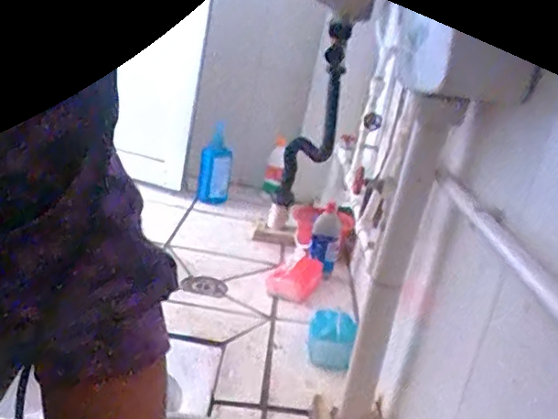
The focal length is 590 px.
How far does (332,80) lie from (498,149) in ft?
2.839

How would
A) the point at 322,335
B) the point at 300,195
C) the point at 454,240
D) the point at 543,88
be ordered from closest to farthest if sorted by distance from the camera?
the point at 543,88
the point at 454,240
the point at 322,335
the point at 300,195

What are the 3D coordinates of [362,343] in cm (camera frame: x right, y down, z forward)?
(12.9, 20.6, 91.2)

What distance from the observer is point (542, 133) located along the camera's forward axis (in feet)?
1.892

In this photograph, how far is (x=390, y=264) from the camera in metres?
0.859

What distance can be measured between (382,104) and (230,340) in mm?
700

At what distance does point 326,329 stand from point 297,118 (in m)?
0.846

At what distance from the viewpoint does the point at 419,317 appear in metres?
0.882

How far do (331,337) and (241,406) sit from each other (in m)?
0.244

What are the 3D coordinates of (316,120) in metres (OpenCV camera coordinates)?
(0.102, -0.241, 1.599)

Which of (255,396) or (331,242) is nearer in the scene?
(255,396)

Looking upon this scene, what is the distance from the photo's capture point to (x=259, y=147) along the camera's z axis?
2.052m

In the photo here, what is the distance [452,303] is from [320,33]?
3.215 ft

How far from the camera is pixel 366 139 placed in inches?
62.83

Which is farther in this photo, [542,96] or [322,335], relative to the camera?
[322,335]

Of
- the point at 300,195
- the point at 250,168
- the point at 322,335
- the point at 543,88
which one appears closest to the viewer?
the point at 543,88

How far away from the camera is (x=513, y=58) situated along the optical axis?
0.678 meters

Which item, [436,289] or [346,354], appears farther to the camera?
[346,354]

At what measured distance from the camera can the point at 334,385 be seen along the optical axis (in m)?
1.013

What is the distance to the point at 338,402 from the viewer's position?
3.166 feet

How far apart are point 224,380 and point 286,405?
0.133 meters

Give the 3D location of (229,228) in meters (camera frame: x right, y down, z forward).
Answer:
(-0.154, 0.058, 1.826)

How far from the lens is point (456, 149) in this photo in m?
0.841
